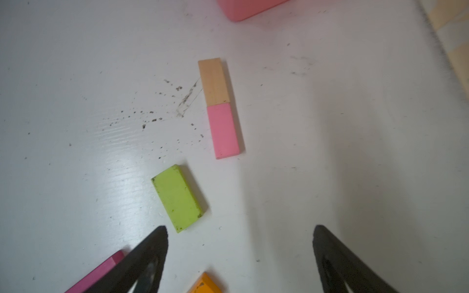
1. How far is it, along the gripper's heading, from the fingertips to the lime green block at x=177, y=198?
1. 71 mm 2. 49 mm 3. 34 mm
1.
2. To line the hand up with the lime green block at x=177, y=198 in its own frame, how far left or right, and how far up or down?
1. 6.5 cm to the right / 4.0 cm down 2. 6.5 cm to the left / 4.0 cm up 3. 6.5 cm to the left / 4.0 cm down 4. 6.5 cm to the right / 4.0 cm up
3.
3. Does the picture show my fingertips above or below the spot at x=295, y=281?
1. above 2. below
1.
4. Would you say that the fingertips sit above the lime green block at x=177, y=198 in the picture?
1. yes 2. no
2.
